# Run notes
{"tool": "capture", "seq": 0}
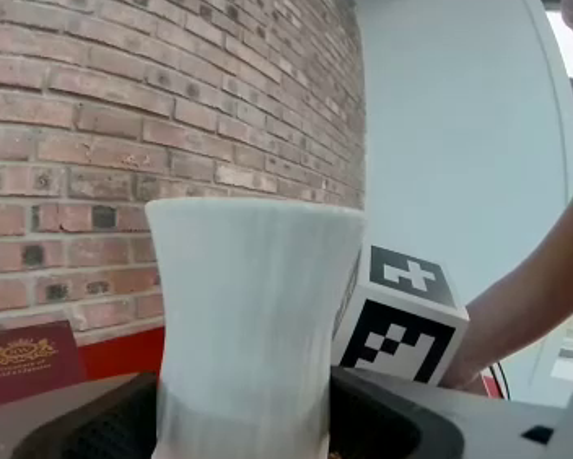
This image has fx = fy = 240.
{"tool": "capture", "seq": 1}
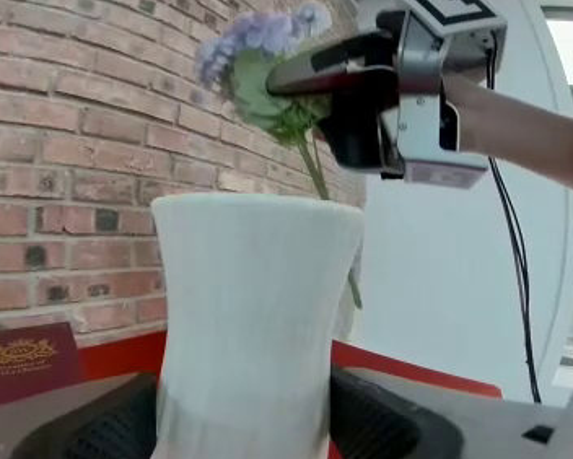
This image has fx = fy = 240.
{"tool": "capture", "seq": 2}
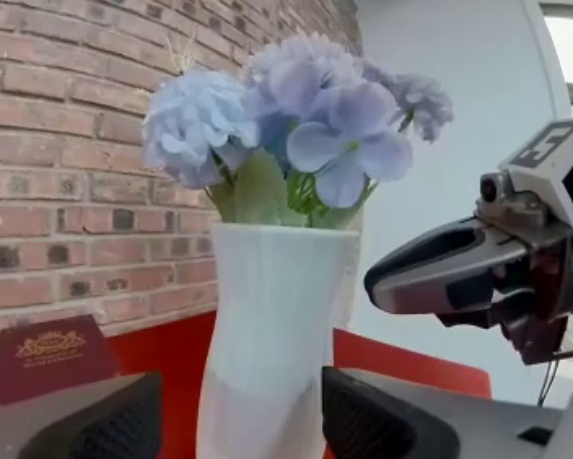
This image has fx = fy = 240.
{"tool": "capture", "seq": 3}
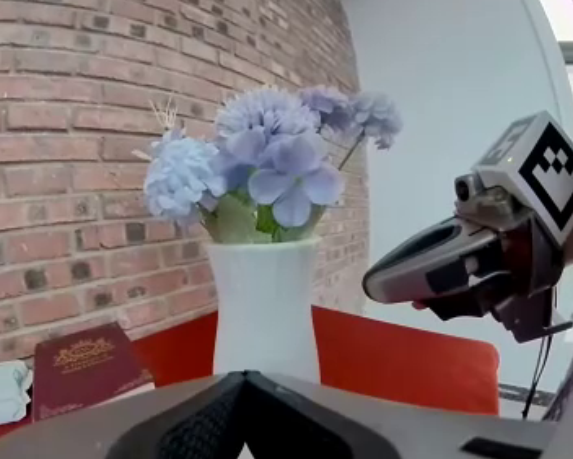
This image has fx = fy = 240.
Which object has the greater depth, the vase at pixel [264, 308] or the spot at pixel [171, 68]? The spot at pixel [171, 68]
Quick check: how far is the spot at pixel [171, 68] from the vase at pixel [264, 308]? 61.4cm
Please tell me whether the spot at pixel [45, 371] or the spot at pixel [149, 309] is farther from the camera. The spot at pixel [149, 309]
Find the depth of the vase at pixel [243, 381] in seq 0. 5.7cm
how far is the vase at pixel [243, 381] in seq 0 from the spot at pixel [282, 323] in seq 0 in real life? 1.9cm
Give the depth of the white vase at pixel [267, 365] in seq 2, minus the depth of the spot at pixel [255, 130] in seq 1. -56.3cm
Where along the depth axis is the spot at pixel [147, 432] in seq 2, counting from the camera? 5.8cm
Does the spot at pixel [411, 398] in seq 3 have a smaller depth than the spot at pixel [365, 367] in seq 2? Yes
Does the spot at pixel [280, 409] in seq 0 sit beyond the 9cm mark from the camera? No
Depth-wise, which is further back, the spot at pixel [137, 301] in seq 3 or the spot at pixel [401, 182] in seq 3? The spot at pixel [401, 182] in seq 3
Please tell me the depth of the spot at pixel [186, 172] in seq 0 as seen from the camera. 49.0cm
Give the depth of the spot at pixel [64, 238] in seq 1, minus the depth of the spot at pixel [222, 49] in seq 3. -31.4cm
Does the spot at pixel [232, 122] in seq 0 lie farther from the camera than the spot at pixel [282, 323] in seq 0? Yes
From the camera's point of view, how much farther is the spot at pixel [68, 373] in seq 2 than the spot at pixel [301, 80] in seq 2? 9.7cm
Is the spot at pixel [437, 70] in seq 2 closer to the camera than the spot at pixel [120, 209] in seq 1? No
